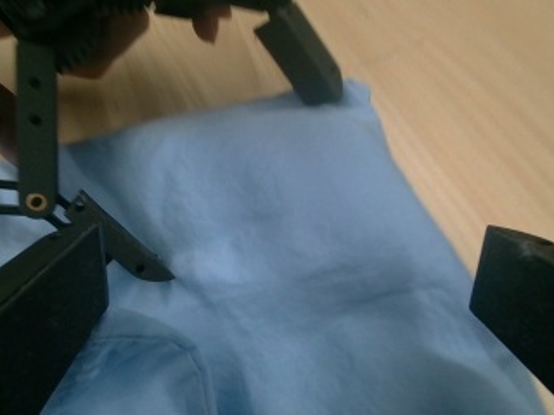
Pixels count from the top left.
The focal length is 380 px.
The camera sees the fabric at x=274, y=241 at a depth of 0.134 meters.
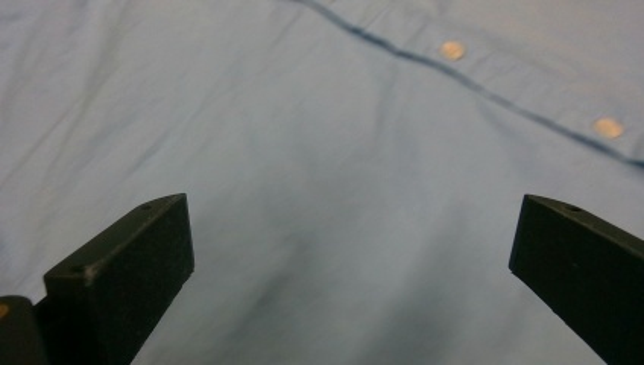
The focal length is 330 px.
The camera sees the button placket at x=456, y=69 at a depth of 0.182 meters.
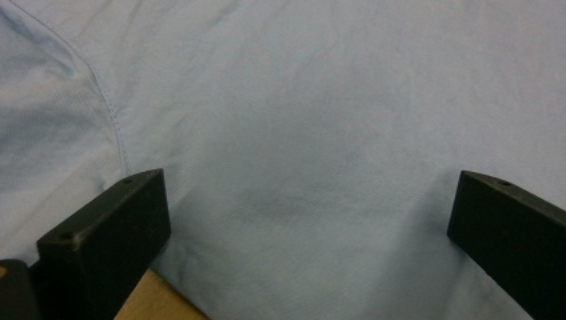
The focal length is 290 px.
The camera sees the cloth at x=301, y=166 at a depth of 0.110 meters.
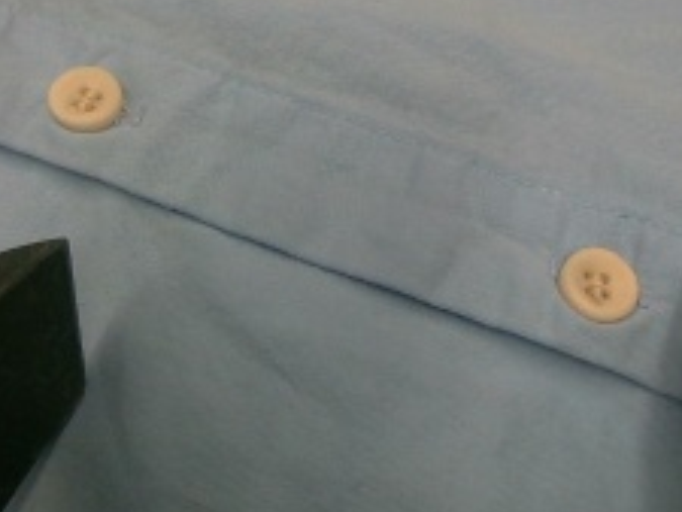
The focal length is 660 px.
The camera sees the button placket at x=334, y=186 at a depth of 0.098 meters.
